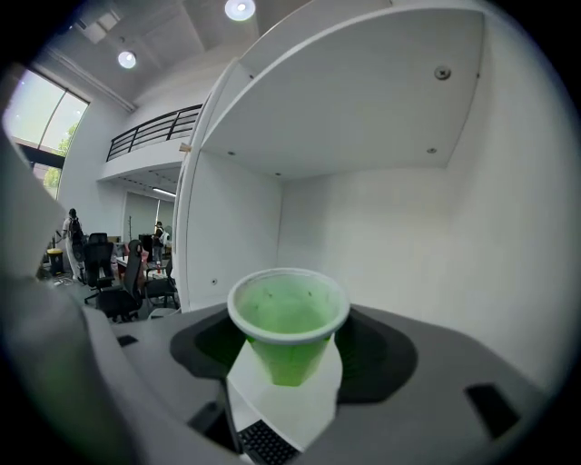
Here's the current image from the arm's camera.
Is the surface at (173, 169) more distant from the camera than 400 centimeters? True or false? False
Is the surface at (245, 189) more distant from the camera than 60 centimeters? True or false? False
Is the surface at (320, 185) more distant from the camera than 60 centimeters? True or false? False
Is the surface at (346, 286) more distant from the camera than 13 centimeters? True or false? True
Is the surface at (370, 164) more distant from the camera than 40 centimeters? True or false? False
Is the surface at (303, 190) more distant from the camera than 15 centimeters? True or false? True
